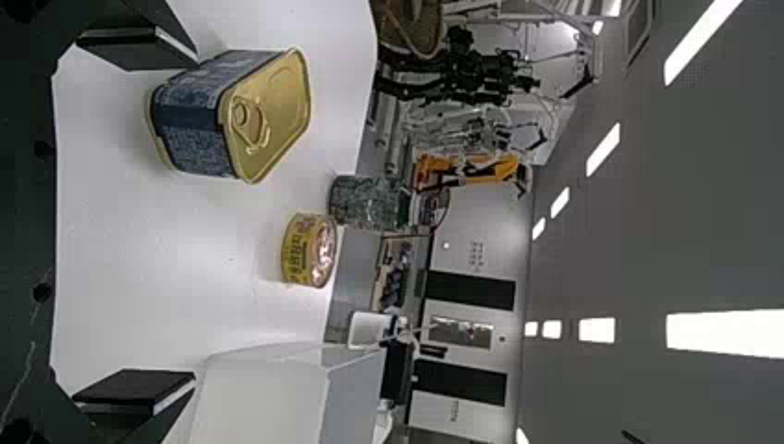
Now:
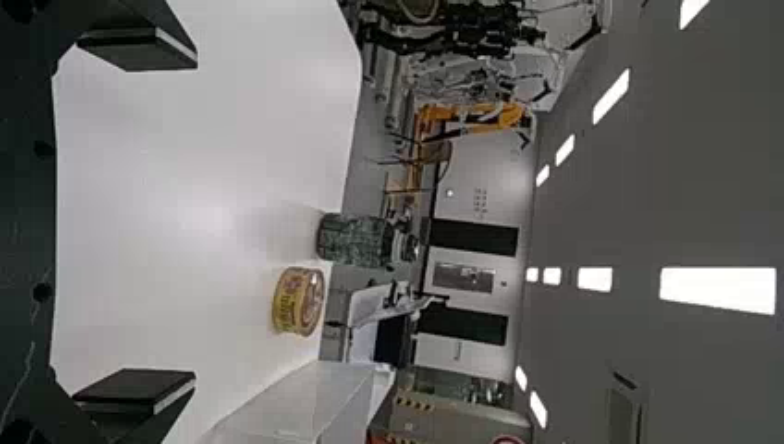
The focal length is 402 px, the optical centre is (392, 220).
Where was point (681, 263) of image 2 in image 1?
[685, 310]
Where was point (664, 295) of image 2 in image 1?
[672, 343]
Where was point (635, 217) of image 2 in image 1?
[634, 265]
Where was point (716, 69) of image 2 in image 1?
[704, 119]
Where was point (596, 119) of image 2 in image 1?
[589, 172]
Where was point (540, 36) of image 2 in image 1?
[536, 84]
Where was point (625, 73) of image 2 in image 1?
[616, 126]
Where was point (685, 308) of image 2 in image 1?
[694, 356]
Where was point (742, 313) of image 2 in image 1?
[757, 360]
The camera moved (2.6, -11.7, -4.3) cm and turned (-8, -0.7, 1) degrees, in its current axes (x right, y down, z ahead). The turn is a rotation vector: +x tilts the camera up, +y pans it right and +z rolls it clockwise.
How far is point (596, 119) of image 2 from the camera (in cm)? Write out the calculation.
Same point in image 1: (589, 172)
Lens distortion: small
With the camera's turn undone = (589, 172) rotated by (8, 0.7, -1) degrees = (599, 110)
Disparity in y = 110 − 119 = -9 px, too small to triangulate
Depth by eye ≈ 583.8 cm
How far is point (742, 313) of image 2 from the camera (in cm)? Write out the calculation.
Same point in image 1: (757, 360)
Lens distortion: small
With the camera's turn undone = (757, 360) rotated by (8, 0.7, -1) degrees = (754, 295)
Disparity in y = 295 − 313 = -18 px
Pixels from centre = 295 − 220 = 75 px
Depth = (focal length × move down − pixels from centre × move ahead) ÷ disparity = (402 × (-11.7) − 75 × (-4.3)) ÷ (-18) = (-4703.4 − (-322.5)) ÷ (-18) = -4380.9 ÷ (-18) = 243.4 cm
